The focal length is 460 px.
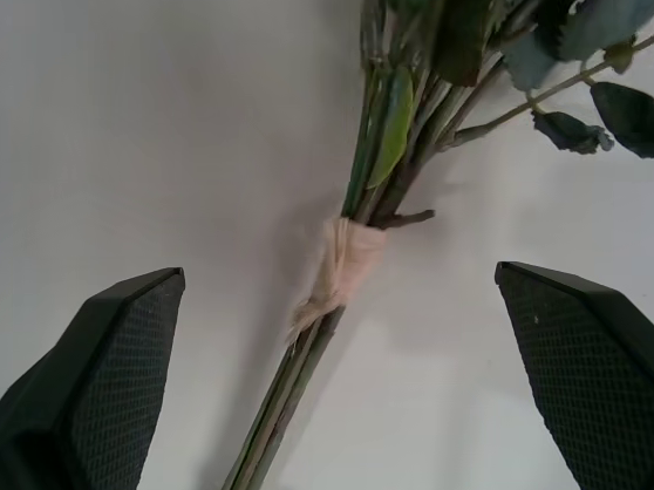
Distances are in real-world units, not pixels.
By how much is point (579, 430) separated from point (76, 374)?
78 millimetres

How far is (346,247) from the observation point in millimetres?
127

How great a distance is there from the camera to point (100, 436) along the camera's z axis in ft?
0.208

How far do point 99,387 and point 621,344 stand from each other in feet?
0.245

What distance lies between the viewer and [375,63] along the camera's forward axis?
11.5 cm

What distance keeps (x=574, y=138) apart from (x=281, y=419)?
11.9 cm

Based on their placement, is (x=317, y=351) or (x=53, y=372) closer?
(x=53, y=372)

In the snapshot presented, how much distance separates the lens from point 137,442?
0.248 ft

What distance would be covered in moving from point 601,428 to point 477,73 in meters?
0.077

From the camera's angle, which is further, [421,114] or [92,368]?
[421,114]

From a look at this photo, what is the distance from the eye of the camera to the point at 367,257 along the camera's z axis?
0.129 metres

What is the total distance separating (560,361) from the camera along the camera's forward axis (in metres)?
0.083

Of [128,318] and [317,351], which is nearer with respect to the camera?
[128,318]

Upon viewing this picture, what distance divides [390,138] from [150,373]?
0.077 metres

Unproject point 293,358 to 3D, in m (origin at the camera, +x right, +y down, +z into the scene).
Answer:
(-0.010, 0.035, 0.142)

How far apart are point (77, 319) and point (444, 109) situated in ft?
0.317

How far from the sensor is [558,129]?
0.131m

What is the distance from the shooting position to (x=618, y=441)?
6.8 centimetres

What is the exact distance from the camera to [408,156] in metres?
0.122

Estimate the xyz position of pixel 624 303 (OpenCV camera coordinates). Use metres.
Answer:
(0.047, 0.009, 0.075)

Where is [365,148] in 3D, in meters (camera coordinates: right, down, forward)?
(0.010, -0.025, 0.121)
